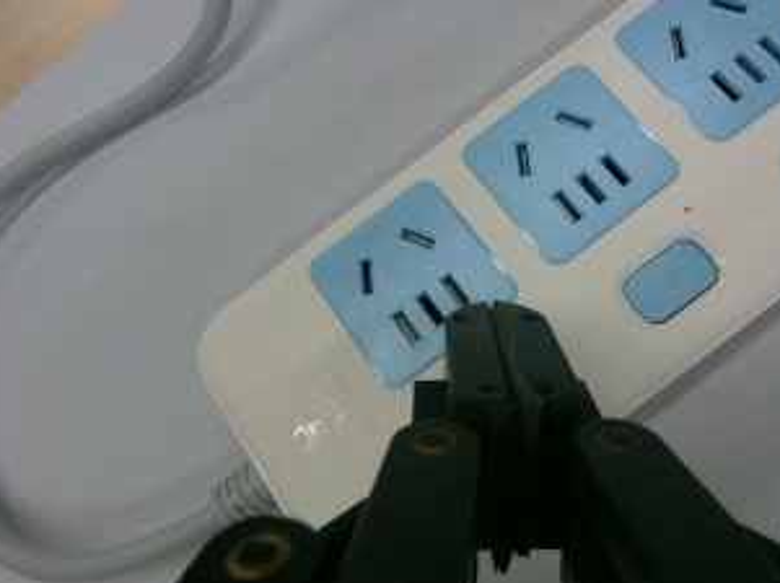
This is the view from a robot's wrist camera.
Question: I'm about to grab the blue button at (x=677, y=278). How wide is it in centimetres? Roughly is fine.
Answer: 1 cm.

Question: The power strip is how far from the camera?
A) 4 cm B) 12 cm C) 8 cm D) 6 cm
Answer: B

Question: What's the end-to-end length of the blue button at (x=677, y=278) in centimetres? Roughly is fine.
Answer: 2 cm.

